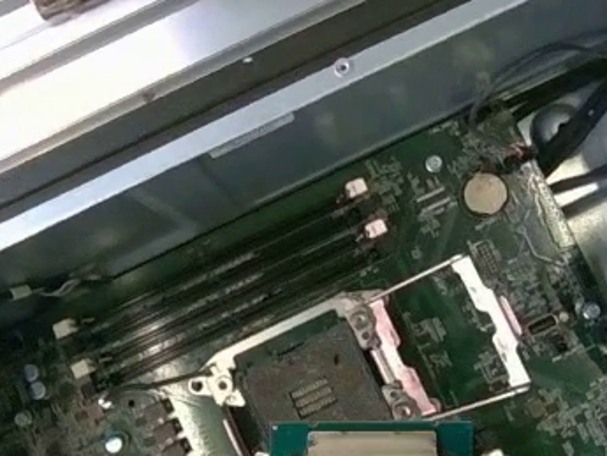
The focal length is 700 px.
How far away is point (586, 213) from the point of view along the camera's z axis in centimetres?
34.0

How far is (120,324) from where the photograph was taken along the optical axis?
1.081ft

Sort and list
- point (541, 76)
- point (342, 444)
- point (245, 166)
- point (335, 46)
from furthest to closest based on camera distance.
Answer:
point (541, 76) > point (245, 166) > point (335, 46) > point (342, 444)

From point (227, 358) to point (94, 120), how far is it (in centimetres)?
14.3

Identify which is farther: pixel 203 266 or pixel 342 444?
pixel 203 266

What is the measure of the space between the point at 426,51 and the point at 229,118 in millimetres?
58

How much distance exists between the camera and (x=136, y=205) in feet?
0.824

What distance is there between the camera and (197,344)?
32.8 centimetres

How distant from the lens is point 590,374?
0.317m

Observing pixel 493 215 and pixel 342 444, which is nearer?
pixel 342 444

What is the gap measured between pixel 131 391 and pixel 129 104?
0.146 m

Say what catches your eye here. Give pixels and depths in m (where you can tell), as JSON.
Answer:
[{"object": "cpu cover", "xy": [497, 328]}, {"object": "circuit board", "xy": [546, 446], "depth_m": 0.314}]

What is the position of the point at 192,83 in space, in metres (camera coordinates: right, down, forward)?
(-0.029, -0.038, 0.188)

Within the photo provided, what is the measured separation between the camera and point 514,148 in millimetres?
321

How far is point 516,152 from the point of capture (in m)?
0.319

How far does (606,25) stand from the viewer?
0.305 meters

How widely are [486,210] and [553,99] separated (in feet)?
0.242

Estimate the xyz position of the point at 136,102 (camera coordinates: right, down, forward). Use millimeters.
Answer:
(-86, -64, 367)
